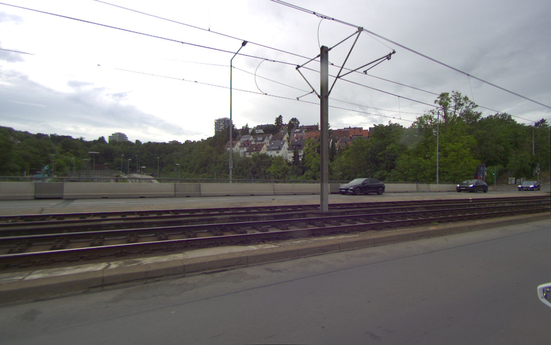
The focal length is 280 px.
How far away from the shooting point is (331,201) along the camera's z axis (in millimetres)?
14652

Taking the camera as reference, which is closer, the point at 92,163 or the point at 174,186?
the point at 174,186

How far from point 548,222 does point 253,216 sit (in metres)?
9.69

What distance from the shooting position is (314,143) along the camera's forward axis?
79485 millimetres

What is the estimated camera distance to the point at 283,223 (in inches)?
339

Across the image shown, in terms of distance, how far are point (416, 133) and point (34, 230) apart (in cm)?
6729

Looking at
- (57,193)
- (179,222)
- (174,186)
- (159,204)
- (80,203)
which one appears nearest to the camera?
(179,222)

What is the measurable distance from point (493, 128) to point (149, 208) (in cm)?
9672

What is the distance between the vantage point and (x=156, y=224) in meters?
8.03

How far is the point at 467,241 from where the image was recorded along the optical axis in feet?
21.5

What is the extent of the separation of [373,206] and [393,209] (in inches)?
49.7

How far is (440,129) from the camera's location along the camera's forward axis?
46.2 meters

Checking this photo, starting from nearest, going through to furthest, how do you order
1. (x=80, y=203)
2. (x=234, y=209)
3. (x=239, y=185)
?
(x=234, y=209)
(x=80, y=203)
(x=239, y=185)

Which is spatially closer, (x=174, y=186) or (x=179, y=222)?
(x=179, y=222)

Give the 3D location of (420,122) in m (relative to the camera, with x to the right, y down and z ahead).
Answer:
(29.21, -10.19, 57.66)

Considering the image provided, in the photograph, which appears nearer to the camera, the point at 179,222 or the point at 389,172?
the point at 179,222

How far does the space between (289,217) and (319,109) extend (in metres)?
4.54

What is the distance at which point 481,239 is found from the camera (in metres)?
6.69

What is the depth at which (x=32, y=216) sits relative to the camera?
8885 millimetres

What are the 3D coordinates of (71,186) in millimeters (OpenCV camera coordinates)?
(-11758, 661, 16090)

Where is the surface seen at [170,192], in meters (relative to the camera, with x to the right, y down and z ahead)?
(-7.11, 1.15, 18.78)

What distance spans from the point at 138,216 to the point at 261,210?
4.30 metres

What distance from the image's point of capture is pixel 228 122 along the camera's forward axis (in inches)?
919
